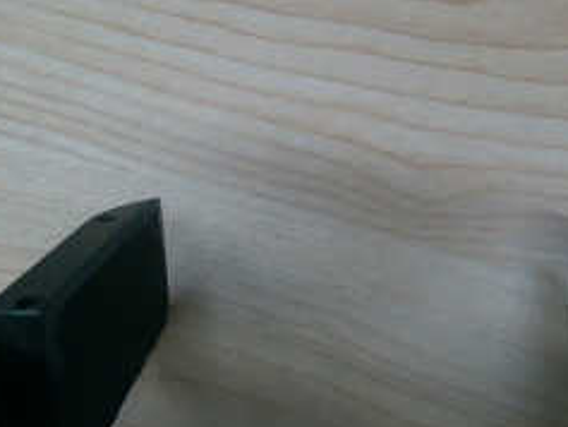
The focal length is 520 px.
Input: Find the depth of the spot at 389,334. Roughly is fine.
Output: Its depth is about 10 cm.
